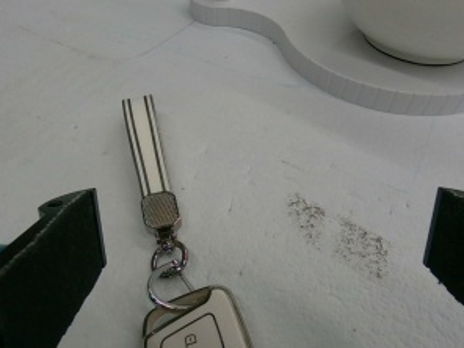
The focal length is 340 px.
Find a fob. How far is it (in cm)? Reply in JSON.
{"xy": [198, 345], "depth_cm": 11.0}
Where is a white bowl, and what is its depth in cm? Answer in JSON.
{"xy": [431, 32], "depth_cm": 18.8}
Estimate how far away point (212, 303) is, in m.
0.119
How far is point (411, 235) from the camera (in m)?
0.153
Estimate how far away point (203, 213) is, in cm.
16.2
